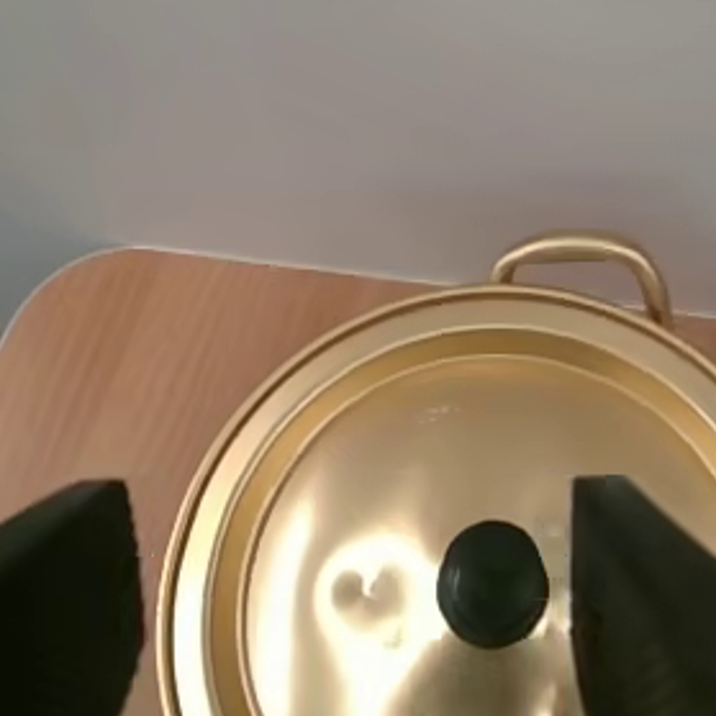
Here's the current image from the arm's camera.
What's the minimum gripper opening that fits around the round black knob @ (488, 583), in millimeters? 26 mm
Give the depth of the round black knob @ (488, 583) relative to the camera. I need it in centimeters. 23.6 cm
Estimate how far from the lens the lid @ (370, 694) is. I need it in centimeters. 24.3 cm
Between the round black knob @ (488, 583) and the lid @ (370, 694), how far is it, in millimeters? 42 mm
